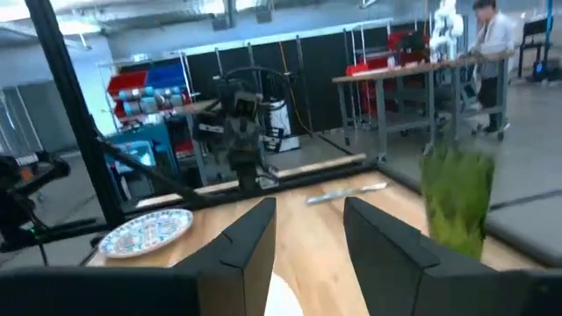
farther item, the point at (379, 172) vs the point at (82, 61): The point at (82, 61).
greater camera distance (the point at (532, 99), the point at (508, 72)): The point at (532, 99).
the point at (363, 121) observed depth: 4.35 m.
sensor-to-point at (529, 123) distance: 3.62 m.
the point at (121, 80) z-depth: 4.13 m.
the point at (363, 121) ↔ the point at (529, 123) distance: 2.07 m.
